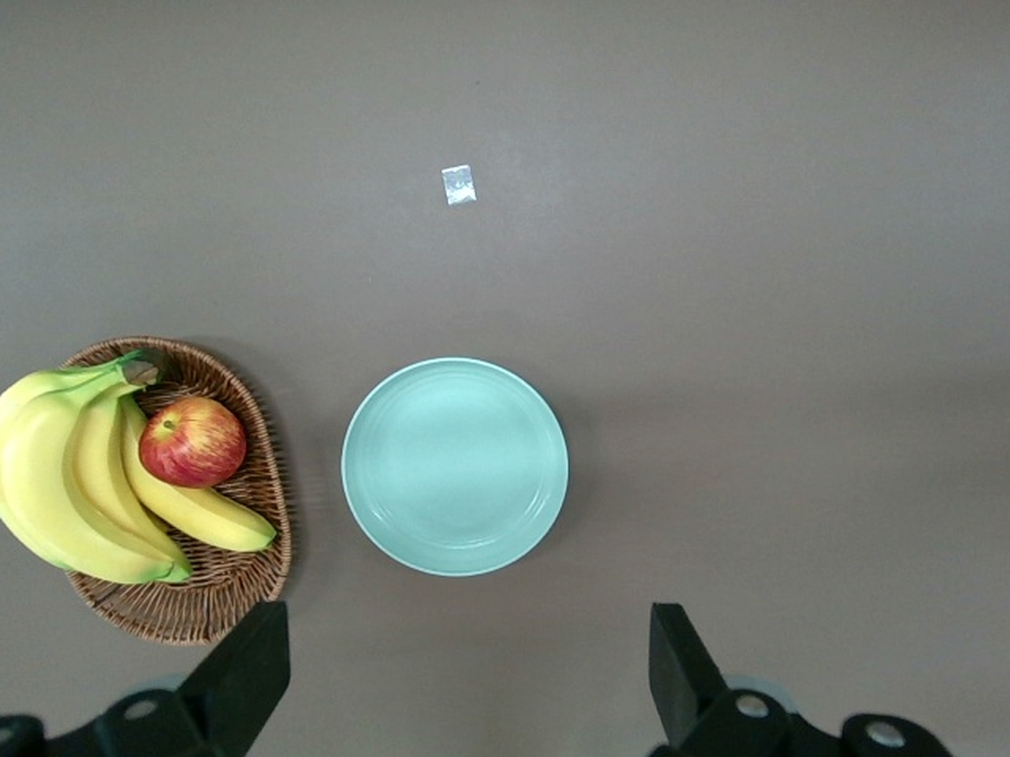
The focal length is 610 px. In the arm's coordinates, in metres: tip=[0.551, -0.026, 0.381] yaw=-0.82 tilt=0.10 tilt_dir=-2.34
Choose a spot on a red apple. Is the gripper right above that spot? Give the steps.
Red apple: at (191, 440)
Spot straight below the gripper: (495, 376)
Offset right in the picture ~ -0.238 m
Offset up in the picture ~ -0.035 m
Picture right, in the arm's axes = (cos(yaw), sin(yaw)) = (cos(-0.82), sin(-0.82)) = (0.682, -0.731)
Picture up, in the arm's axes = (-sin(yaw), cos(yaw)) = (0.731, 0.682)
Move = offset right * picture right + offset up * picture up = -0.238 * (0.682, -0.731) + (-0.035) * (0.731, 0.682) = (-0.188, 0.150) m
Goal = tip + move = (0.551, -0.026) + (-0.188, 0.150) = (0.363, 0.124) m
Distance to move = sqrt((-0.188)**2 + 0.150**2) = 0.241 m
Lined up (within 0.02 m)? 0.241 >= 0.02, so no
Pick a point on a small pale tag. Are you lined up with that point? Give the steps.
Small pale tag: at (458, 182)
Spot straight below the gripper: (495, 376)
Offset right in the picture ~ -0.028 m
Offset up in the picture ~ 0.165 m
Picture right, in the arm's axes = (cos(yaw), sin(yaw)) = (cos(-0.82), sin(-0.82)) = (0.682, -0.731)
Picture up, in the arm's axes = (-sin(yaw), cos(yaw)) = (0.731, 0.682)
Move = offset right * picture right + offset up * picture up = -0.028 * (0.682, -0.731) + 0.165 * (0.731, 0.682) = (0.102, 0.133) m
Goal = tip + move = (0.551, -0.026) + (0.102, 0.133) = (0.653, 0.107) m
Distance to move = sqrt(0.102**2 + 0.133**2) = 0.168 m
Lined up (within 0.02 m)? 0.168 >= 0.02, so no
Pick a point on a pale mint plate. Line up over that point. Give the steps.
Pale mint plate: at (455, 466)
Spot straight below the gripper: (495, 376)
Offset right in the picture ~ -0.039 m
Offset up in the picture ~ -0.083 m
Picture right, in the arm's axes = (cos(yaw), sin(yaw)) = (cos(-0.82), sin(-0.82)) = (0.682, -0.731)
Picture up, in the arm's axes = (-sin(yaw), cos(yaw)) = (0.731, 0.682)
Move = offset right * picture right + offset up * picture up = -0.039 * (0.682, -0.731) + (-0.083) * (0.731, 0.682) = (-0.087, -0.028) m
Goal = tip + move = (0.551, -0.026) + (-0.087, -0.028) = (0.464, -0.054) m
Distance to move = sqrt((-0.087)**2 + (-0.028)**2) = 0.091 m
Lined up to begin with (within 0.02 m)? 0.091 >= 0.02, so no
